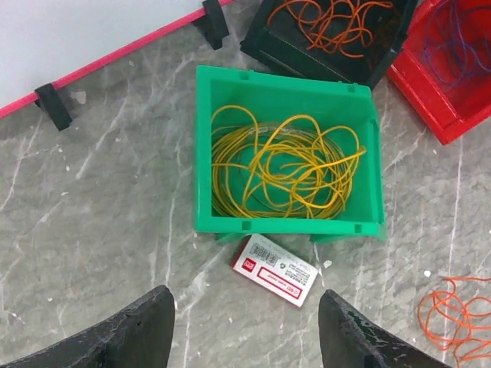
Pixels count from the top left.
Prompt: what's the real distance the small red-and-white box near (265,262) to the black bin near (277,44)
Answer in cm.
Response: about 19.0 centimetres

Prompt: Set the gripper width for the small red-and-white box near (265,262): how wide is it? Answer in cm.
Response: about 3.7 centimetres

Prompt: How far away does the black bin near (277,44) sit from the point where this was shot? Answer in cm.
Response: about 37.5 centimetres

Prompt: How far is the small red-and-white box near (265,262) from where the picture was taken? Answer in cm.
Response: about 37.1 centimetres

